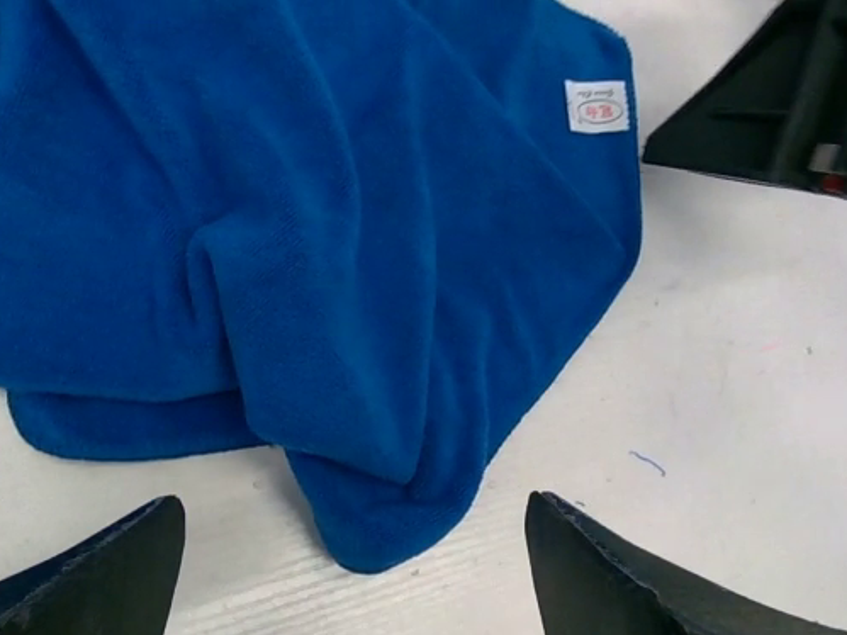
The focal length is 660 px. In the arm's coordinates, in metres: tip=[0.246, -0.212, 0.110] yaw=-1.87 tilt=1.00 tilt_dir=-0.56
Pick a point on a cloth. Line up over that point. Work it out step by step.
Cloth: at (308, 219)
Where the gripper would land: (264, 489)
Error right in the image ≈ 0.003 m
Error up in the image ≈ 0.087 m
Image right, in the arm's axes = (cos(yaw), sin(yaw)) = (cos(-1.87), sin(-1.87)) = (-0.295, -0.956)
Image up, in the arm's axes = (-sin(yaw), cos(yaw)) = (0.956, -0.295)
Move = error right × image right + error up × image up = 0.003 × (-0.295, -0.956) + 0.087 × (0.956, -0.295) = (0.082, -0.029) m
Target = tip + move = (0.246, -0.212) + (0.082, -0.029) = (0.328, -0.241) m
Length of the move = √(0.082² + (-0.029)²) = 0.087 m
Lined up already (within 0.02 m)? 0.087 ≥ 0.02, so no
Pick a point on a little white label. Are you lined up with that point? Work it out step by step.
Little white label: at (598, 109)
Where the gripper would land: (264, 489)
Error right in the image ≈ 0.154 m
Error up in the image ≈ 0.177 m
Image right, in the arm's axes = (cos(yaw), sin(yaw)) = (cos(-1.87), sin(-1.87)) = (-0.295, -0.956)
Image up, in the arm's axes = (-sin(yaw), cos(yaw)) = (0.956, -0.295)
Move = error right × image right + error up × image up = 0.154 × (-0.295, -0.956) + 0.177 × (0.956, -0.295) = (0.124, -0.199) m
Target = tip + move = (0.246, -0.212) + (0.124, -0.199) = (0.370, -0.411) m
Length of the move = √(0.124² + (-0.199)²) = 0.234 m
Lined up (within 0.02 m)? 0.234 ≥ 0.02, so no
